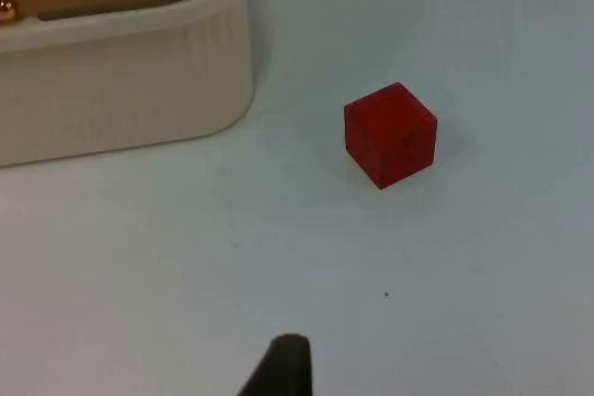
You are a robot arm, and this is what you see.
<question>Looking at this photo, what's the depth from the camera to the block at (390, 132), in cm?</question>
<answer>About 47.4 cm.</answer>
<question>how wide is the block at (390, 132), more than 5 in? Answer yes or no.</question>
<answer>No.</answer>
